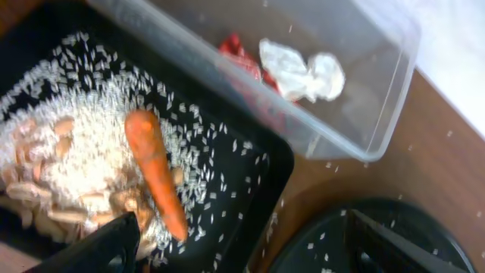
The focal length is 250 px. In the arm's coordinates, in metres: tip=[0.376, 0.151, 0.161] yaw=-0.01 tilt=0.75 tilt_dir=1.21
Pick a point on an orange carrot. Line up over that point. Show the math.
Orange carrot: at (154, 171)
Where the gripper would land: (190, 206)
Error right in the image: about -0.037 m
Error up in the image: about 0.032 m
Image right, in the arm's axes = (cos(yaw), sin(yaw)) = (cos(-0.01), sin(-0.01)) = (1.000, -0.010)
Image up, in the arm's axes = (-sin(yaw), cos(yaw)) = (0.010, 1.000)
Move = error right * image right + error up * image up = -0.037 * (1.000, -0.010) + 0.032 * (0.010, 1.000) = (-0.037, 0.032) m
Target = tip + move = (0.376, 0.151) + (-0.037, 0.032) = (0.339, 0.183) m
Length of the move = sqrt((-0.037)^2 + 0.032^2) = 0.049 m
Lined up before moving (within 0.02 m)? 0.049 >= 0.02, so no
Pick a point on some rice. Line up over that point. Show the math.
Rice: at (83, 144)
Where the gripper would land: (190, 206)
Error right in the image: about -0.103 m
Error up in the image: about 0.055 m
Image right, in the arm's axes = (cos(yaw), sin(yaw)) = (cos(-0.01), sin(-0.01)) = (1.000, -0.010)
Image up, in the arm's axes = (-sin(yaw), cos(yaw)) = (0.010, 1.000)
Move = error right * image right + error up * image up = -0.103 * (1.000, -0.010) + 0.055 * (0.010, 1.000) = (-0.102, 0.056) m
Target = tip + move = (0.376, 0.151) + (-0.102, 0.056) = (0.274, 0.207) m
Length of the move = sqrt((-0.102)^2 + 0.056^2) = 0.116 m
Lined up before moving (within 0.02 m)? 0.116 >= 0.02, so no
